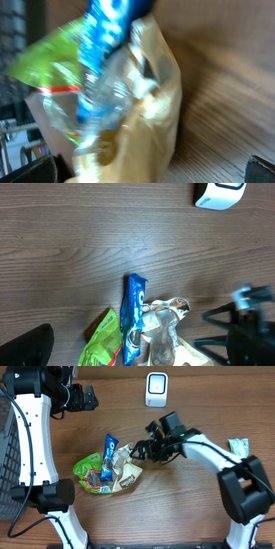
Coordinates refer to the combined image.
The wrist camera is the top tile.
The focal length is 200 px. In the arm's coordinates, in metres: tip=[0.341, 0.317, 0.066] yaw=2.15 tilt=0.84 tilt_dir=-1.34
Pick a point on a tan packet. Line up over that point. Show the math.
Tan packet: at (148, 131)
Where the gripper would land: (222, 129)
Gap right in the image ~ -0.040 m
Gap up in the image ~ -0.003 m
Image right, in the arm's axes = (cos(yaw), sin(yaw)) = (cos(2.15), sin(2.15)) = (-0.547, 0.837)
Image up, in the arm's axes = (-sin(yaw), cos(yaw)) = (-0.837, -0.547)
Move = gap right * image right + gap up * image up = -0.040 * (-0.547, 0.837) + (-0.003) * (-0.837, -0.547) = (0.024, -0.032) m
Goal = tip + move = (0.341, 0.317) + (0.024, -0.032) = (0.365, 0.285) m
Length of the move = sqrt(0.024**2 + (-0.032)**2) = 0.040 m
Already lined up (within 0.02 m)? 0.040 >= 0.02, so no
